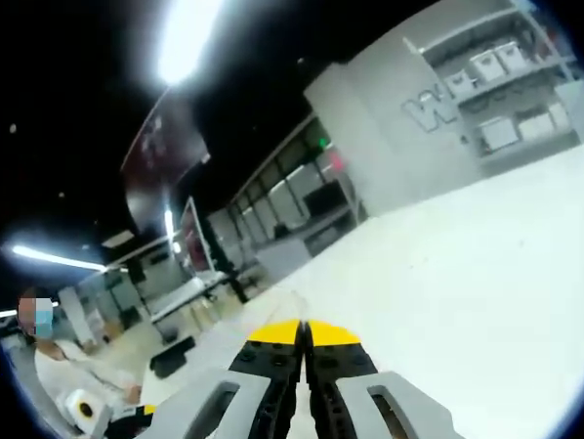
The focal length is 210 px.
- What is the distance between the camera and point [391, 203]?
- About 2.43 meters from the camera.
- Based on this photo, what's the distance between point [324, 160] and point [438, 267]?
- It's about 3.44 meters.
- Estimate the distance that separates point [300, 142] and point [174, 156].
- It's about 3.49 meters.
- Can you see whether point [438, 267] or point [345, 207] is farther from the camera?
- The farther one is point [345, 207].
